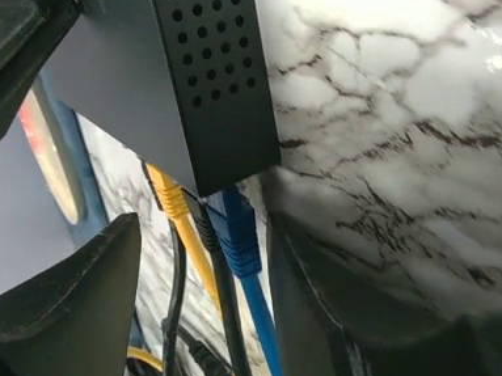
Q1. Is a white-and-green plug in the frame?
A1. No

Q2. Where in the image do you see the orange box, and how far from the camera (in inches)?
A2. There isn't an orange box in this view.

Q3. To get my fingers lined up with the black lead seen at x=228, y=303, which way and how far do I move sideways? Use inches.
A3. 0.3 inches right

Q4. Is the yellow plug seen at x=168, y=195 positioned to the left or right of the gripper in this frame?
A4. Left

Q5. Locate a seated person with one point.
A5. There isn't a seated person in this view.

